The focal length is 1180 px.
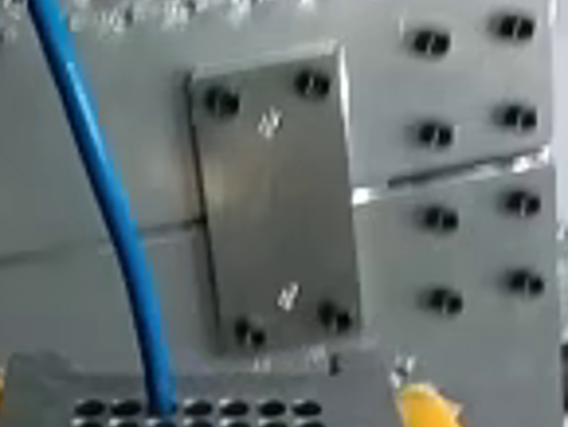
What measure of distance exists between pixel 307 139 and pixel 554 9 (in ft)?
0.341

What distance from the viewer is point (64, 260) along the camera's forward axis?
377 mm

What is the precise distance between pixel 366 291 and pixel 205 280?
5.8 cm

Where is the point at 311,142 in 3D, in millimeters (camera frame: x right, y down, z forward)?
(9, -23, 385)

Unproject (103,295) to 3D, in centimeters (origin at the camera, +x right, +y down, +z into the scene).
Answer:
(-5.9, 2.7, 38.4)

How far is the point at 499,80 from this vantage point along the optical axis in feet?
1.323

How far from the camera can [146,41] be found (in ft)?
1.198

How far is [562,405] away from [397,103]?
136mm

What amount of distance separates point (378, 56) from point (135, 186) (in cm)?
8.9

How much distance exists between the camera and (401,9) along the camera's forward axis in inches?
15.23

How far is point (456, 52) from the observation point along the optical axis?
396 millimetres

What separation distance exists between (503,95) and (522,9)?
29 millimetres

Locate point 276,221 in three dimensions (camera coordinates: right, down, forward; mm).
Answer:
(-3, 3, 390)

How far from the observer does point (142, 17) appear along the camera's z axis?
1.190 feet

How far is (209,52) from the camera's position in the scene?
0.372 metres

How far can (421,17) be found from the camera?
0.390 meters

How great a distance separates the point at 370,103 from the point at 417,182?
3.3cm

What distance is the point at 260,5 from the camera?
0.373 metres
